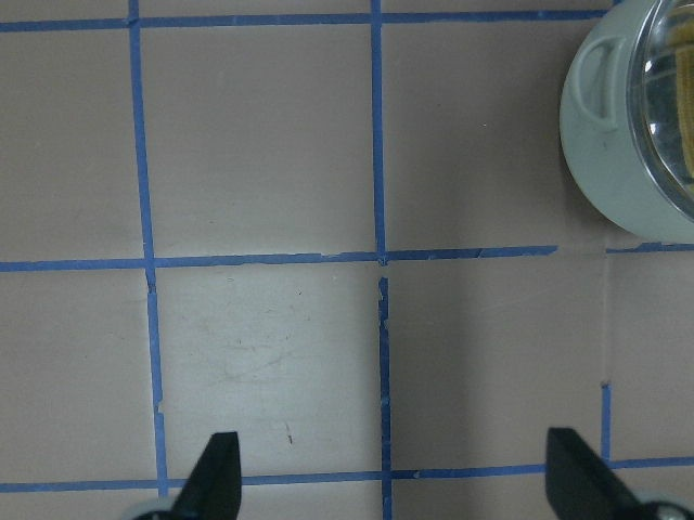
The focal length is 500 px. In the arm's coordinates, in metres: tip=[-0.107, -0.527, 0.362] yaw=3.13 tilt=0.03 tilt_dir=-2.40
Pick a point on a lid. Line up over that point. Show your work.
Lid: at (662, 91)
Going straight down, the gripper lands at: (354, 287)
Offset right in the image ≈ 0.232 m
Offset up in the image ≈ 0.166 m
Image right, in the arm's axes = (cos(yaw), sin(yaw)) = (cos(3.13), sin(3.13)) = (-1.000, 0.012)
Image up, in the arm's axes = (-sin(yaw), cos(yaw)) = (-0.012, -1.000)
Move = offset right × image right + offset up × image up = 0.232 × (-1.000, 0.012) + 0.166 × (-0.012, -1.000) = (-0.234, -0.163) m
Target = tip + move = (-0.107, -0.527) + (-0.234, -0.163) = (-0.341, -0.690) m
Distance to move = √((-0.234)² + (-0.163)²) = 0.285 m
Lined up to begin with (within 0.02 m)? 0.285 ≥ 0.02, so no
